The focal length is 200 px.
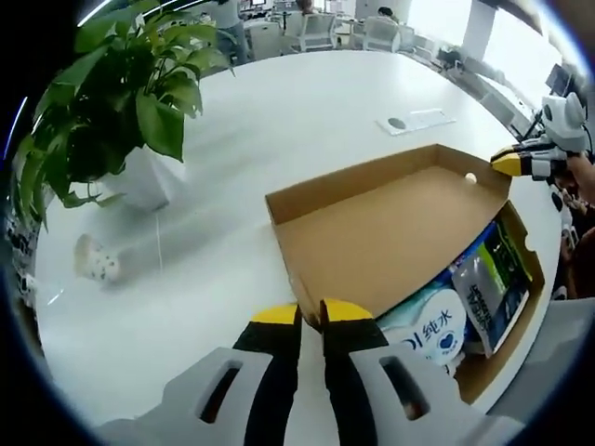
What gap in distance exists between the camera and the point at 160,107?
11.6 cm

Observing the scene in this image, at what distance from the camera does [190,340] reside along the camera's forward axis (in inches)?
6.99

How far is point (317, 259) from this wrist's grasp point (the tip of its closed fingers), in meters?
0.055

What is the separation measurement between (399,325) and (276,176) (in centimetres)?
25.1

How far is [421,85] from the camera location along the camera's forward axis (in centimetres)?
49.6

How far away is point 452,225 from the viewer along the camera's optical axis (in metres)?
0.167

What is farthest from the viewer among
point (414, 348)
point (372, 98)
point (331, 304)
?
point (372, 98)

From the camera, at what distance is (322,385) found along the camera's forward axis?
0.513 ft

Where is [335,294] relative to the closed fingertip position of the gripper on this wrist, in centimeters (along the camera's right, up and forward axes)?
(2.5, -0.9, 1.8)

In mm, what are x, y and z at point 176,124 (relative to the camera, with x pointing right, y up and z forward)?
(-111, 78, 129)

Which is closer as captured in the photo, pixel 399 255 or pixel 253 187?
pixel 399 255

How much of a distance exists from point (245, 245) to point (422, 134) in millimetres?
408

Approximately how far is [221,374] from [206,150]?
367 mm

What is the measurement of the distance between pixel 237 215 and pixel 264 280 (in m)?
0.098

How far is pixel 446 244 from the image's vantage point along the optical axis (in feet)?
0.494

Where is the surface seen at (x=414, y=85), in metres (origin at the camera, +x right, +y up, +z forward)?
(0.374, 0.451, 0.491)

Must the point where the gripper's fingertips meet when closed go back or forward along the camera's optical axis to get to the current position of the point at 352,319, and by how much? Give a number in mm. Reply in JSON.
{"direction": "back", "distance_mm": 41}

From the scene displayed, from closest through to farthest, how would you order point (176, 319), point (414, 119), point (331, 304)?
point (331, 304) → point (176, 319) → point (414, 119)

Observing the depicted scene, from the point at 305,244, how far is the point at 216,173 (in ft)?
0.670

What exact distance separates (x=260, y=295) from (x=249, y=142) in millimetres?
259

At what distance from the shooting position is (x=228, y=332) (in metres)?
0.187

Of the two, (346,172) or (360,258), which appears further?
(346,172)

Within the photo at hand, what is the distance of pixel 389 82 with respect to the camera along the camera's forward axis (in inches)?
18.91

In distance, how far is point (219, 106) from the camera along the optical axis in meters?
0.408

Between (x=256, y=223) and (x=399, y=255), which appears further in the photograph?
(x=256, y=223)

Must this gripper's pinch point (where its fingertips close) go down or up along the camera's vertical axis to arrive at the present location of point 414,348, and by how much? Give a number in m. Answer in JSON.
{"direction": "down", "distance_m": 0.064}

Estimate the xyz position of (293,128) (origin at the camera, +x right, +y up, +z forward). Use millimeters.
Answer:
(-23, 164, 346)
